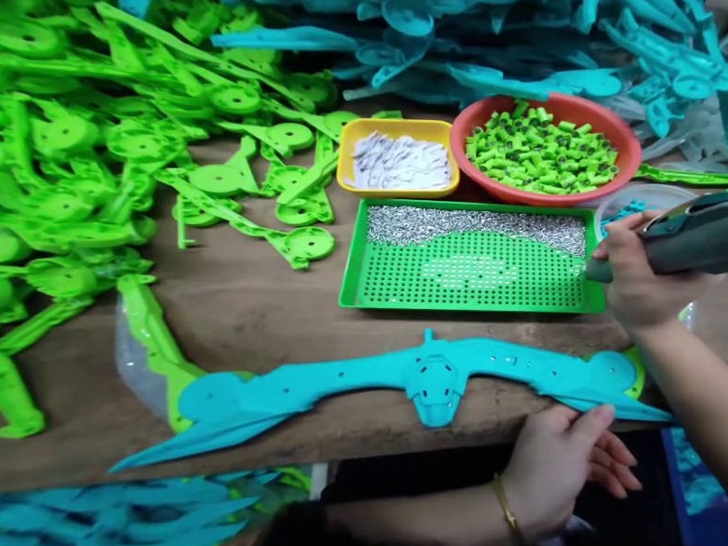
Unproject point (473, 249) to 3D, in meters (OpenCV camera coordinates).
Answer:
(0.109, -0.032, 0.300)

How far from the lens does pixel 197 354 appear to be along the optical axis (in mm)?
367

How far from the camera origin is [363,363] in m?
0.285

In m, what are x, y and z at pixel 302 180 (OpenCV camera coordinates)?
(-0.060, -0.133, 0.383)

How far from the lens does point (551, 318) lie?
0.263 m

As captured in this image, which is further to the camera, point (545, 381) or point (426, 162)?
point (426, 162)

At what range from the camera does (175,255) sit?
1.348ft

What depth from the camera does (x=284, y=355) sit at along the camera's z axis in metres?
0.337

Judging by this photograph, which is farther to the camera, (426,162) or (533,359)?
(426,162)

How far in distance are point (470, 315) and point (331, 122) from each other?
33.7 centimetres

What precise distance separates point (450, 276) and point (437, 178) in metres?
0.144

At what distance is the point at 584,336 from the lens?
24.5cm

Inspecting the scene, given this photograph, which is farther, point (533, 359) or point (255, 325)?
point (255, 325)

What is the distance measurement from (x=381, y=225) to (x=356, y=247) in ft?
0.140

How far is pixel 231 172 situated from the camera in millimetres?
404

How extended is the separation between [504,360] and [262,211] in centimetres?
32.9

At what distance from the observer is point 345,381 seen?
28.6 centimetres

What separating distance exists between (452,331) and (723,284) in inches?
12.32

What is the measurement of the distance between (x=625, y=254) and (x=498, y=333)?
0.175 m

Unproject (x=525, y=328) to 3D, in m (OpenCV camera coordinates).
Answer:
(0.154, 0.076, 0.270)

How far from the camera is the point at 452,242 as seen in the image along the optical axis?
1.015 ft
